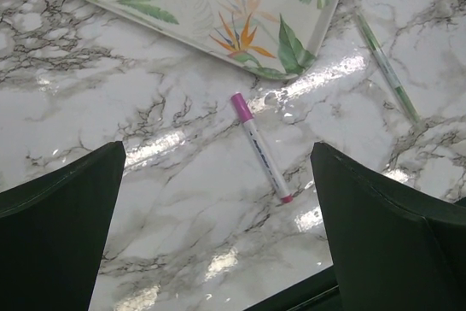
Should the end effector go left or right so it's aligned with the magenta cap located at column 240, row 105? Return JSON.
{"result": "right"}

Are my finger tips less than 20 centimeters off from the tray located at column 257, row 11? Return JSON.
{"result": false}

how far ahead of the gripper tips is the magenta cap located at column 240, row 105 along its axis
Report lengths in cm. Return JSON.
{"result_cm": 14.8}

